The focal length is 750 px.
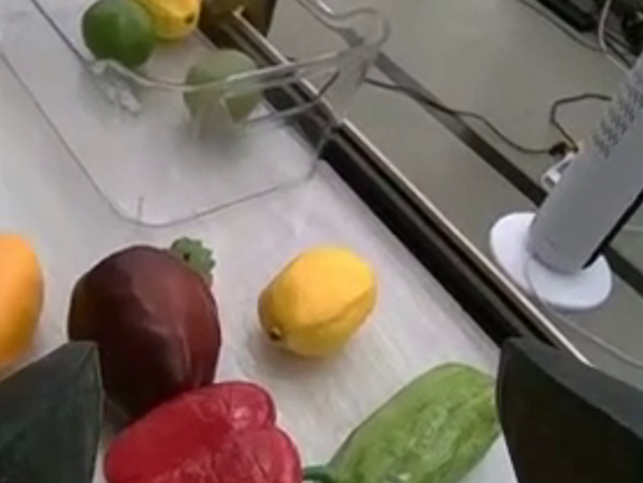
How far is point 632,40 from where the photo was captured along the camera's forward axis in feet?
9.751

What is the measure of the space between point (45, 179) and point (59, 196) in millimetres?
18

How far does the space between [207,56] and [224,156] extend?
11.5cm

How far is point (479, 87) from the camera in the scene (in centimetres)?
256.0

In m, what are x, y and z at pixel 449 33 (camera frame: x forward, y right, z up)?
(2.799, 0.451, 0.754)

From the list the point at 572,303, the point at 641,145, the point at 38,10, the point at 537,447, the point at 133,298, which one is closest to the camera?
the point at 537,447

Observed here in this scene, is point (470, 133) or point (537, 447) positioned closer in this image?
point (537, 447)

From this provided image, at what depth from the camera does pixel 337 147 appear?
1.732 feet

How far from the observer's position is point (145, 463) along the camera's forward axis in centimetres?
28.6

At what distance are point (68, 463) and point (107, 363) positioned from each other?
0.247 metres

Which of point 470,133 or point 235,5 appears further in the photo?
point 470,133

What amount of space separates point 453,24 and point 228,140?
251.5 centimetres

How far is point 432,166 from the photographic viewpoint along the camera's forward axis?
2.170m

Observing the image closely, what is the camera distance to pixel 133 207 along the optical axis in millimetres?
444

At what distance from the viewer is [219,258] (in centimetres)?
43.7

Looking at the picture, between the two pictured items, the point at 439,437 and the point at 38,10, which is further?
the point at 38,10

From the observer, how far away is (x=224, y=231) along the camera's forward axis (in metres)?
0.453

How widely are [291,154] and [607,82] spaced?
8.350 ft

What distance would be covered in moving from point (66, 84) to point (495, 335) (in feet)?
1.086

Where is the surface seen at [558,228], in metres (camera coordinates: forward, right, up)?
(1.810, 0.539, 0.029)

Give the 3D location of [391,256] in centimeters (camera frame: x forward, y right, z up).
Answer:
(47.7, 4.2, -0.9)

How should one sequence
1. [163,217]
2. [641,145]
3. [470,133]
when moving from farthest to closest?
[470,133], [641,145], [163,217]

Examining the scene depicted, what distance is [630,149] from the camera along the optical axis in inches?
63.54
